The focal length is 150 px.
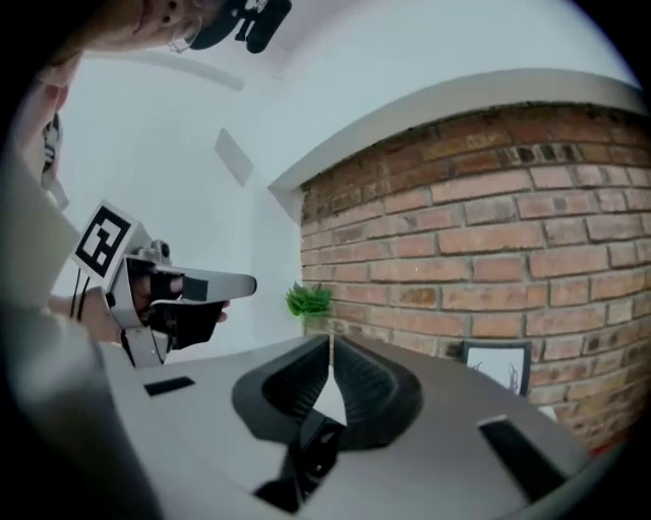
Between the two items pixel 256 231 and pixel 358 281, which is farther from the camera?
pixel 256 231

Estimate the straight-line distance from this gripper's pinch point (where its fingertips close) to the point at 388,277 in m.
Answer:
0.312

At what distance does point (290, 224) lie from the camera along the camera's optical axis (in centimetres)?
60.3

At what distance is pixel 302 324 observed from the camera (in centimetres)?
59.2

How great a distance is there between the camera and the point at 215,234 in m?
0.510

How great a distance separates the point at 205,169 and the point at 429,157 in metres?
0.785

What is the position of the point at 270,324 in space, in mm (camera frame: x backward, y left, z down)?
(-513, 213, 233)

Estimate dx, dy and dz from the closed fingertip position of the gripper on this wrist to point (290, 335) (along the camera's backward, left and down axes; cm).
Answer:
(-45.2, 14.4, 24.4)

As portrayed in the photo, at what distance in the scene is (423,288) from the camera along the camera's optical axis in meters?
0.316

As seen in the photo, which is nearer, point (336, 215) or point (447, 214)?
point (447, 214)

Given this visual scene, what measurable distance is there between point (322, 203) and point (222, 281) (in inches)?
19.44

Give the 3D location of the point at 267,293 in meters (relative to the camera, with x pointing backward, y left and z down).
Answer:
(-0.518, 0.220, 0.117)

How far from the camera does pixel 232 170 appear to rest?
552mm

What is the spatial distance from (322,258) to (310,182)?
1.095 ft

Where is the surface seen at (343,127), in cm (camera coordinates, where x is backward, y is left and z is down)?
(-29.6, -3.4, -31.4)

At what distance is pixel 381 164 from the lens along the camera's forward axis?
392mm

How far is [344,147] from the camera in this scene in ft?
1.200

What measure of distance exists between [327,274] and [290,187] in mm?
373

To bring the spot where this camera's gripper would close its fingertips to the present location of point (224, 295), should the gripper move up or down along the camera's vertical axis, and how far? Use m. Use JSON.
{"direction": "up", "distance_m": 0.023}

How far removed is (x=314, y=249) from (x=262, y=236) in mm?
195

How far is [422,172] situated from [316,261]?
0.426 metres

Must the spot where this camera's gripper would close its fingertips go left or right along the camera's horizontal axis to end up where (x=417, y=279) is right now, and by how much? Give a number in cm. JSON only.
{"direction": "right", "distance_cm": 21.2}

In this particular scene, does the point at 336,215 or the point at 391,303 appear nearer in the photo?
the point at 391,303

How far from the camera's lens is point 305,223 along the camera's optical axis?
610mm

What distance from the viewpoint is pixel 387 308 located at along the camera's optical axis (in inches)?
14.62
